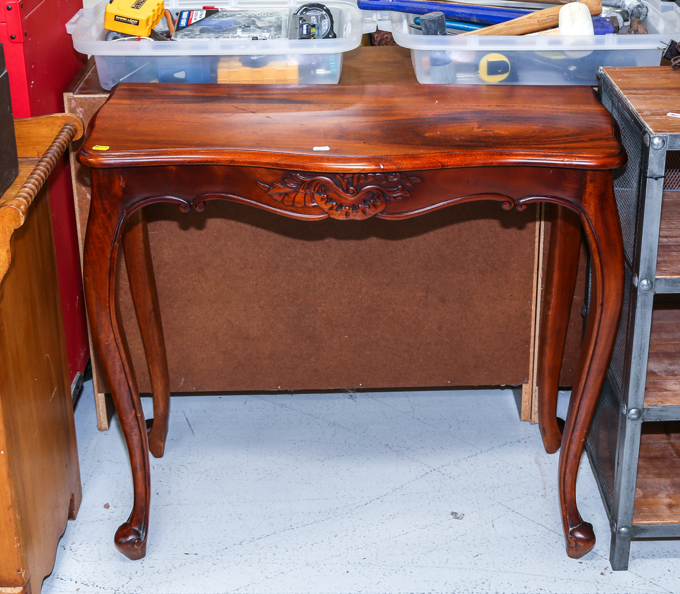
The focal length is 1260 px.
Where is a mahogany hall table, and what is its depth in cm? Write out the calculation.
Location: (352, 186)
Opposite edges: (90, 210), (617, 214)
Size in the image = √((617 - 90)² + (214 - 210)²) = 527 px
Physical size ≈ 90.3 cm
Depth = focal length × physical size / size in the image = 1260 × 90.3 / 527 = 215.9 cm
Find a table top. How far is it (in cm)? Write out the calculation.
Location: (352, 129)
Opposite edges: (91, 124), (609, 129)
Size in the image = √((609 - 91)² + (129 - 124)²) = 518 px
Physical size ≈ 89.3 cm
Depth = focal length × physical size / size in the image = 1260 × 89.3 / 518 = 217.2 cm
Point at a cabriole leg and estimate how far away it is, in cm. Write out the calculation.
Location: (116, 348)
Opposite edges: (94, 169), (141, 558)
Size in the image = √((141 - 94)² + (558 - 169)²) = 392 px
Physical size ≈ 70.5 cm
Depth = focal length × physical size / size in the image = 1260 × 70.5 / 392 = 226.6 cm
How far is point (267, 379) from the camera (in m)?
2.800
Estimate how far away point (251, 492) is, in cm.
259.9
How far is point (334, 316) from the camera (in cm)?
272.6
